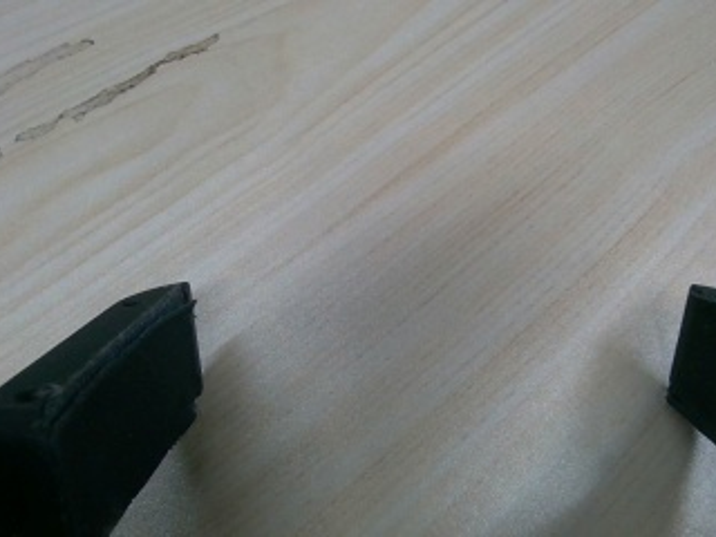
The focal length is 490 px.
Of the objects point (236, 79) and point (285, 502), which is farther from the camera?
point (236, 79)

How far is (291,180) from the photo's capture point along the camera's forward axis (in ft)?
0.439

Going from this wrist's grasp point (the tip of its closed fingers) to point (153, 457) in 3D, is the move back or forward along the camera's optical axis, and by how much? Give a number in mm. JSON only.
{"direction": "back", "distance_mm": 36}

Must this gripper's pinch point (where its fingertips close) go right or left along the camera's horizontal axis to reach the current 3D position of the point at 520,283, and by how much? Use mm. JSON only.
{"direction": "right", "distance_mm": 22}

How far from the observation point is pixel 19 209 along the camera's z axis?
136 mm

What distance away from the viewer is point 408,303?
116 millimetres

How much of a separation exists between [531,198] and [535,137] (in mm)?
21

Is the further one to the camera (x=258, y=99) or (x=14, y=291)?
(x=258, y=99)

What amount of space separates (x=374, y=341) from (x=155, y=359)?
5.0cm

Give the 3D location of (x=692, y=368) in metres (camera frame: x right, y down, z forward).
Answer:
(0.057, 0.017, 0.078)

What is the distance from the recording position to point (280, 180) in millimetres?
134

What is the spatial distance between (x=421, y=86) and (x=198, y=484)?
0.120 m

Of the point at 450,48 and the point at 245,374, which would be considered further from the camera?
the point at 450,48

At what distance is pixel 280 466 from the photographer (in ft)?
0.337

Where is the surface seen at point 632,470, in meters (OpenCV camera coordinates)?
(0.057, 0.042, 0.096)

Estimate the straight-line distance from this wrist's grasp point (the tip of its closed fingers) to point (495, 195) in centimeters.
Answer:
3.6

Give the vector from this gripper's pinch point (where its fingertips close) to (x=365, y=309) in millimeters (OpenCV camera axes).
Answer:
(-16, 2, 3)

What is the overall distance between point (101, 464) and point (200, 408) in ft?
0.146

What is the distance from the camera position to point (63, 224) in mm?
133

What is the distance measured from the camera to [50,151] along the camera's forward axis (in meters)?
0.144

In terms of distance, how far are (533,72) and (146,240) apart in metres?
0.121

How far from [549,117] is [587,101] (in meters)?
0.013

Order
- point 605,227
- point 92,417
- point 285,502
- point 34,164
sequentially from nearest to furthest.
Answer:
point 92,417
point 285,502
point 605,227
point 34,164

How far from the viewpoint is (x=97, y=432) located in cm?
6.4

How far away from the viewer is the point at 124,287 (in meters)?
0.123

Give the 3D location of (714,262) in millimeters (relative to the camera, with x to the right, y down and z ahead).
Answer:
(89, -1, 114)

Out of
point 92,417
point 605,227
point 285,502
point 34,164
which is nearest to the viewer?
point 92,417
